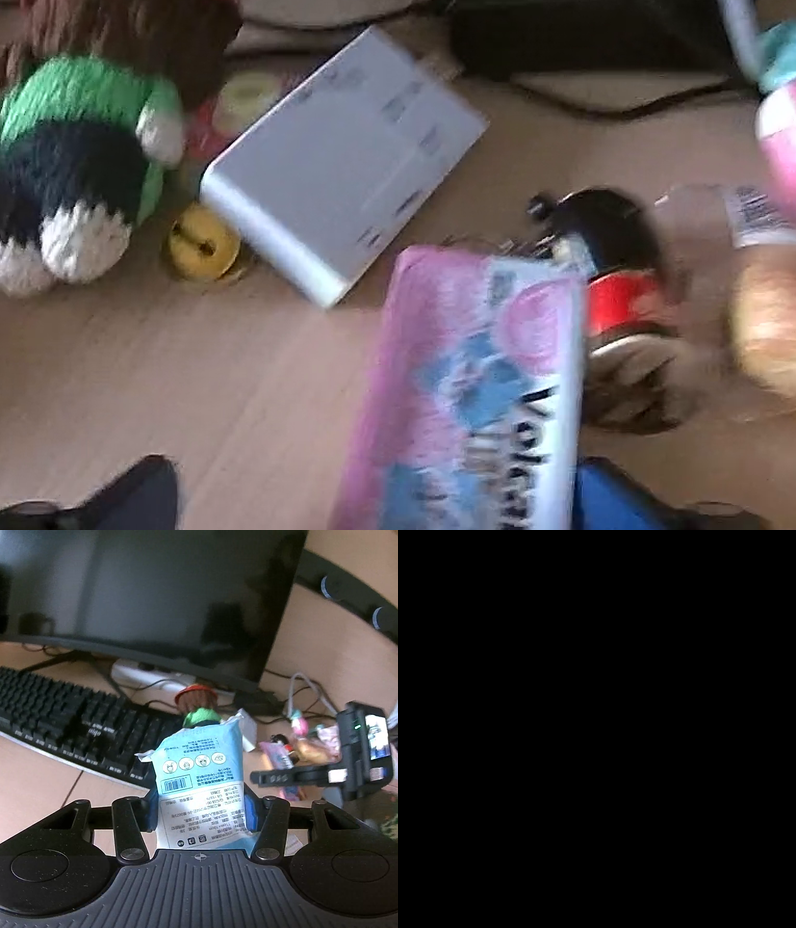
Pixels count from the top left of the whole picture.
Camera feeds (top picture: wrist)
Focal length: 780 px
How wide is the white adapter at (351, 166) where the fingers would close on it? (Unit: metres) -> approximately 0.048 m
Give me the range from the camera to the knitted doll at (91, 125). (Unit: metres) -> approximately 0.198 m
